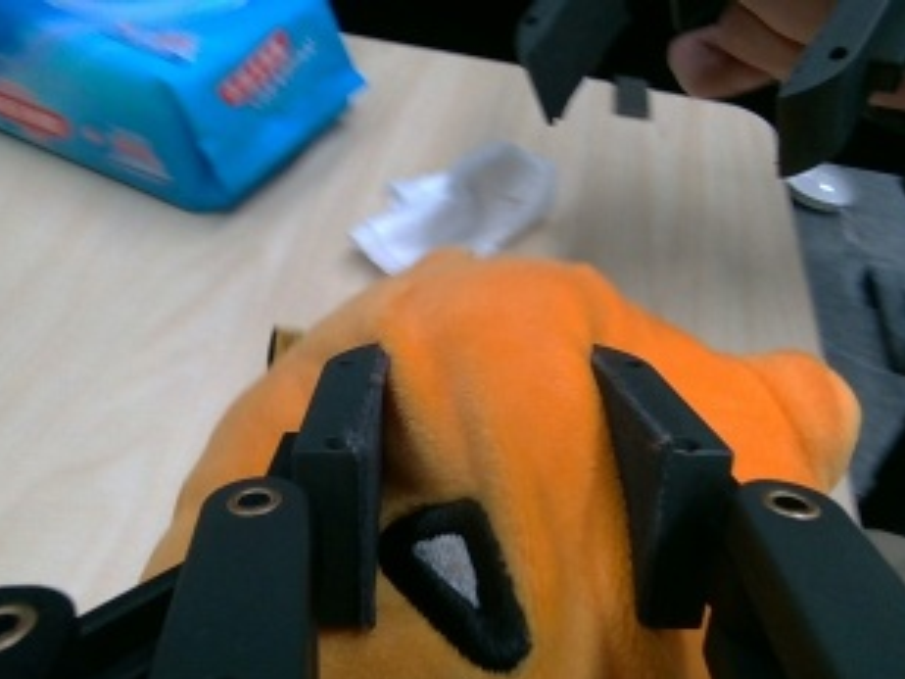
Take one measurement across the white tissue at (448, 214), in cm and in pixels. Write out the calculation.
Physical size ≈ 8.6 cm
Edge pixels: (365, 249), (553, 172)
Apparent size = √((553 − 365)² + (249 − 172)²) = 203 px
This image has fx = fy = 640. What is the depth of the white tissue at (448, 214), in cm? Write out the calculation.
Distance = focal length × physical size ÷ apparent size = 640 × 8.6 ÷ 203 = 27.1 cm
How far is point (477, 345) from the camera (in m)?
0.108
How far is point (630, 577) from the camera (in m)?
0.084
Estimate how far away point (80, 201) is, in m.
0.283
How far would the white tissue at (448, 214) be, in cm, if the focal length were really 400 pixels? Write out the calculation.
Distance = focal length × physical size ÷ apparent size = 400 × 8.6 ÷ 203 = 16.9 cm
